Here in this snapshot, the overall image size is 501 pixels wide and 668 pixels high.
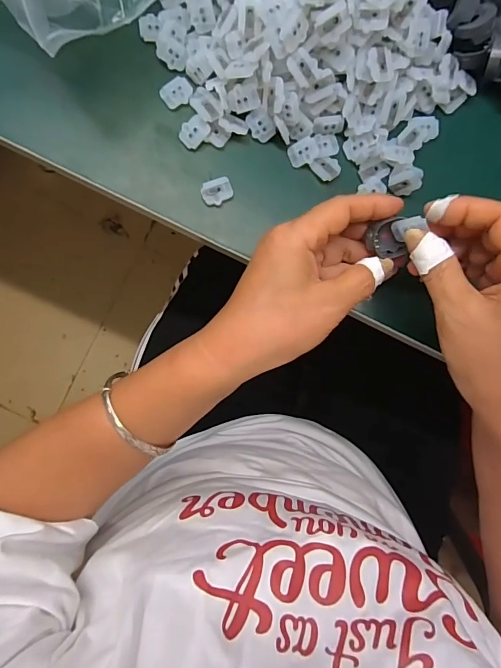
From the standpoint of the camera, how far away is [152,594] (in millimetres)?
210

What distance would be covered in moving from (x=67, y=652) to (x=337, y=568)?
15.1cm

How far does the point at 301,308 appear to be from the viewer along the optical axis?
0.229 metres

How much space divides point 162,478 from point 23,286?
0.812 metres

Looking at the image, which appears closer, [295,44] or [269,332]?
[269,332]

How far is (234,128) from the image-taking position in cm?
30.0

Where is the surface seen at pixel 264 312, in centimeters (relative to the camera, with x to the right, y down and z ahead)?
(0.8, -1.2, 23.0)

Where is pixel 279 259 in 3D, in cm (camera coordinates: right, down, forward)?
(1.6, -4.1, 23.1)

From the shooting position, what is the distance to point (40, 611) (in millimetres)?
218

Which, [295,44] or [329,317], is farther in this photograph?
[295,44]

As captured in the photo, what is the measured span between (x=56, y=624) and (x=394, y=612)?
186 millimetres

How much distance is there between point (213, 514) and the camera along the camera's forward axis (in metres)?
0.278

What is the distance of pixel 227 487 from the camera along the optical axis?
31.6 cm

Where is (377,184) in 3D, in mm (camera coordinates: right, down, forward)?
(93, -110, 307)

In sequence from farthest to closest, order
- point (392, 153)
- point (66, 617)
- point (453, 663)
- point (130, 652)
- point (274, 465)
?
point (274, 465) → point (392, 153) → point (66, 617) → point (453, 663) → point (130, 652)

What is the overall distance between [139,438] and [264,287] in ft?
0.413

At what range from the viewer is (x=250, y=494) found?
11.97 inches

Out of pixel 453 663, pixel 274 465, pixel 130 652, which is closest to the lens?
pixel 130 652

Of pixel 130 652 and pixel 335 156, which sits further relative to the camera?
pixel 335 156

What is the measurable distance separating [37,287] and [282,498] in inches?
35.97

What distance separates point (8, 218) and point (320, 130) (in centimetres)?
91.9

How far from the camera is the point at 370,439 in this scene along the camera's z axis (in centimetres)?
55.3

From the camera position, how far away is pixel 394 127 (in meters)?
0.307
